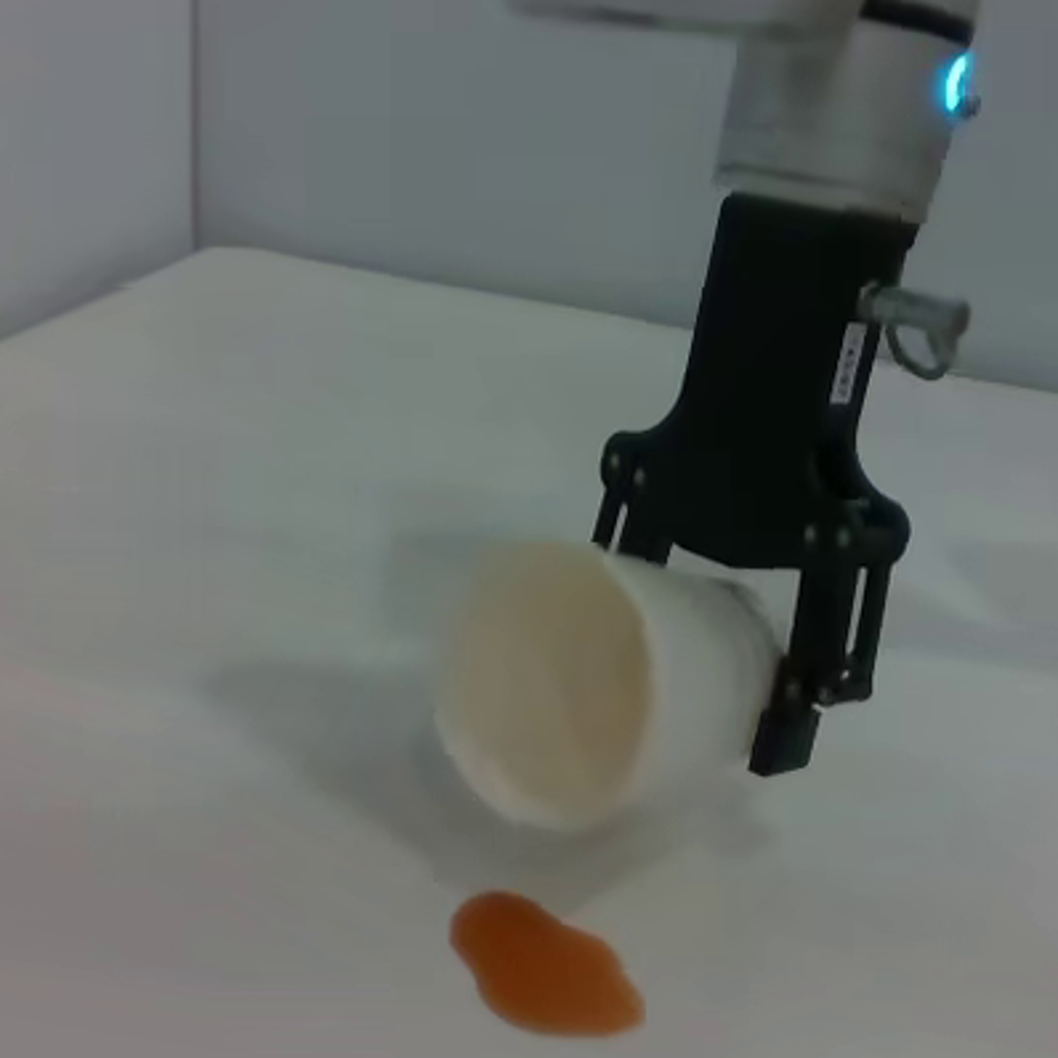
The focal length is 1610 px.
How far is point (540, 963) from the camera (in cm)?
39.6
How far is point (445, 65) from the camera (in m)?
0.872
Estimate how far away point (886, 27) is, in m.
0.377
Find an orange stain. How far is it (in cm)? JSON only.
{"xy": [551, 976], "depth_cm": 39.2}
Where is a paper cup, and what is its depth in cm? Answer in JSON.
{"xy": [604, 679], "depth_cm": 40.2}
